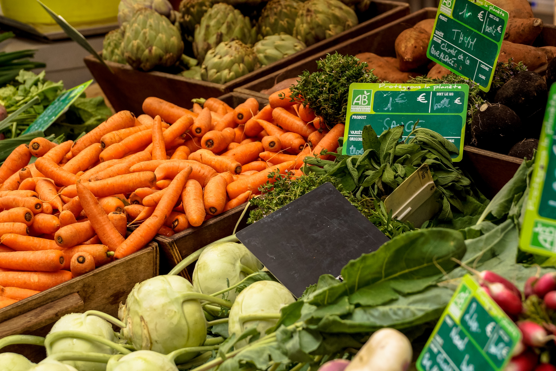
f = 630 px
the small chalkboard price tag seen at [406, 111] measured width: 5.4 inches
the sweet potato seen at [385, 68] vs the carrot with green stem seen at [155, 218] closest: the carrot with green stem
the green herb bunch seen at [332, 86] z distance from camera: 30.8 inches
